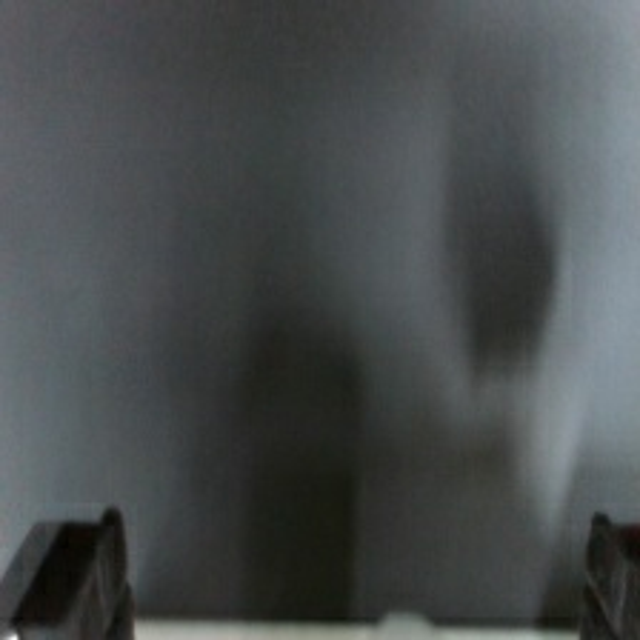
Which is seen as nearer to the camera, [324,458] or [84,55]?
[84,55]

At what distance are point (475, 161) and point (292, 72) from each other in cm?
3.4

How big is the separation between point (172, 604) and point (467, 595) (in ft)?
0.239

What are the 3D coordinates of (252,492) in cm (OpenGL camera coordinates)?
(-1.6, -2.3, -10.1)

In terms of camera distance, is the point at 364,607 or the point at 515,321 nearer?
the point at 515,321

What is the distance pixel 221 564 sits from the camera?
0.107 metres

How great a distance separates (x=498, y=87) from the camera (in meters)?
0.079

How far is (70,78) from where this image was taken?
7.5 cm

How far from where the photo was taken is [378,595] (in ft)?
0.369

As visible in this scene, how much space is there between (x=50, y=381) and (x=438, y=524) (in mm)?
86

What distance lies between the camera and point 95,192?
8.1 cm

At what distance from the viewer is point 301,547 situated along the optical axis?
0.107 m

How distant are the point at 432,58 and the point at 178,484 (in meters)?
0.072

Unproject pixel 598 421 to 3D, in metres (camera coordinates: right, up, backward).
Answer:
(0.061, -0.013, -0.101)

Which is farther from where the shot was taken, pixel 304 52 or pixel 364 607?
pixel 364 607

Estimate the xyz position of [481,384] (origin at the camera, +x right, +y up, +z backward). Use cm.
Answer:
(3.3, -0.8, -9.6)

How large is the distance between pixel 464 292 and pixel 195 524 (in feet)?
0.215

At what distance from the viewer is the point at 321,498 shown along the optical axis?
0.103 metres

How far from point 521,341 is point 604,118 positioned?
28mm

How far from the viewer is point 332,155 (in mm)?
81

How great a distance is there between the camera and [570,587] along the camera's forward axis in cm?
11.6
